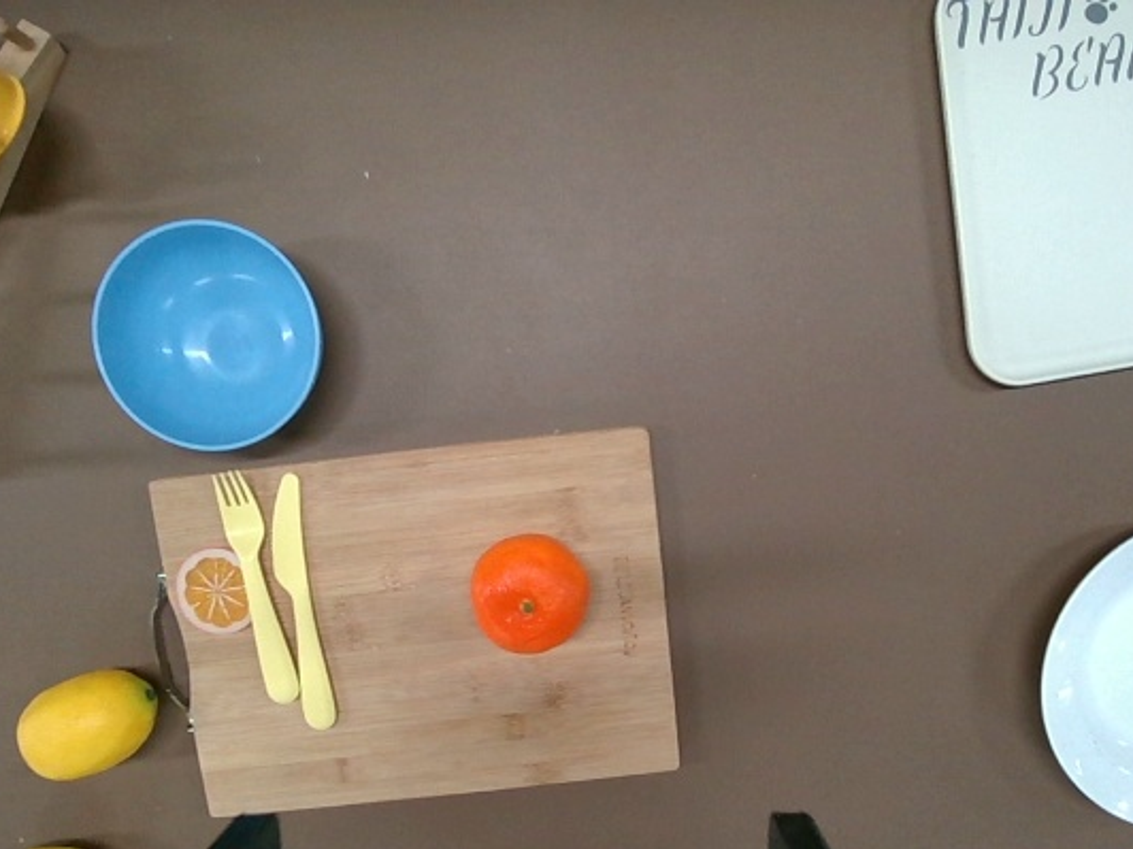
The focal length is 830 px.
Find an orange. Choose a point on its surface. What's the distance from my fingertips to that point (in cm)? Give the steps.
Where the fingertips would meet: pixel (527, 831), depth ≈ 16.4 cm
Orange: pixel (527, 586), depth ≈ 49.1 cm
Ahead = object depth - fingertip depth = 49.1 - 16.4 = 32.7 cm
Right of the fingertips ≈ -2.1 cm
Down from the fingertips ≈ -2.3 cm
Straight-line distance = √(ahead² + right² + down²) = √(32.7² + (-2.1)² + (-2.3)²) = 32.8 cm
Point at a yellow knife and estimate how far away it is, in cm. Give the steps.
Position in the image: (286, 533)
Edges: (279, 483), (319, 728)
Size in pixels = √((319 - 279)² + (728 - 483)²) = 248 px
Actual size ≈ 16.7 cm
Distance from the camera = focal length · actual size / size in pixels = 830 · 16.7 / 248 = 55.9 cm
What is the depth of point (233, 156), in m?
0.521
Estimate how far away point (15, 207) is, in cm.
52.3
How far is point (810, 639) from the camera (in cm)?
56.9
